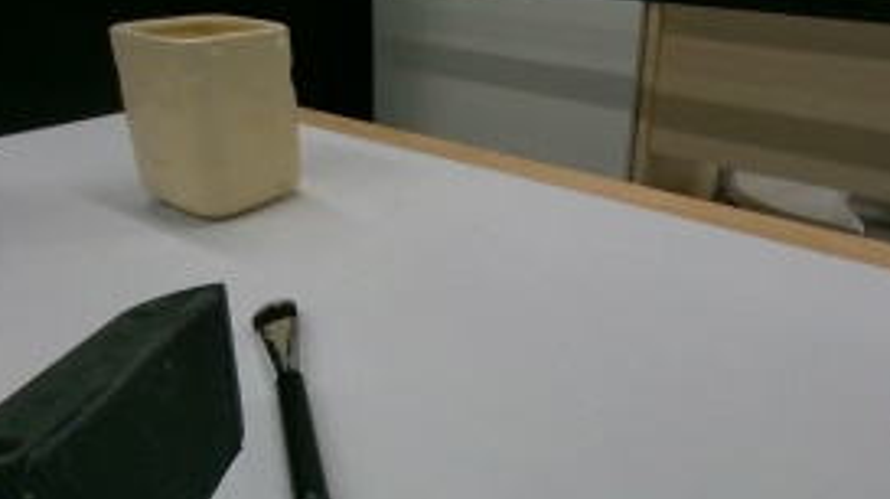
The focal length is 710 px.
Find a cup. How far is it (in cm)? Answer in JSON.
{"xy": [207, 60], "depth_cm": 39.1}
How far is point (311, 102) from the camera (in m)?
1.560
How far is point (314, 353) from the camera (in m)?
0.308
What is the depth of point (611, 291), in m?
0.367
